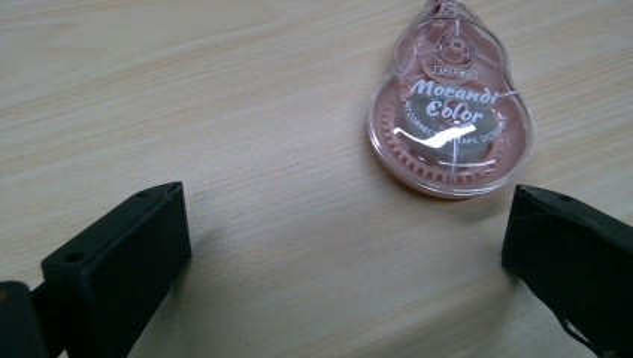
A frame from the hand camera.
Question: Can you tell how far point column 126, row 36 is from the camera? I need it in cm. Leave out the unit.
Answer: 14.0

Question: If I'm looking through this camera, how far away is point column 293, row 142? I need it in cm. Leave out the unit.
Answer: 11.5

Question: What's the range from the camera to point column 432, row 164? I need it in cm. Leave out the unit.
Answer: 10.0

